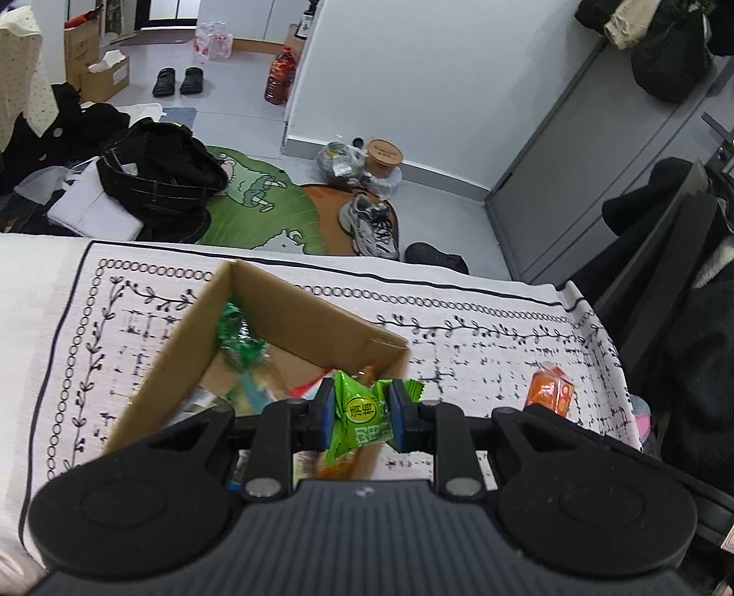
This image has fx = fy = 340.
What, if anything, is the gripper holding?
The gripper is holding a small, shiny green packet between its black jaws.
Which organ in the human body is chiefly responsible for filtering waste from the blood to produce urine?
The kidney
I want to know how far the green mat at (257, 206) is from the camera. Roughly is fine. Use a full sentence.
The camera depth at the green mat at (257, 206) is 100 cm.
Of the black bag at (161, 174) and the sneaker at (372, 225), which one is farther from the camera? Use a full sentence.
Between the sneaker at (372, 225) and the black bag at (161, 174), the one lying at greater depth is the sneaker.
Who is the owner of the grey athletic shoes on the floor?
It is not possible to tell from the photo who owns the shoes.
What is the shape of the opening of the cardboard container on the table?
The opening of the cardboard container is rectangular.
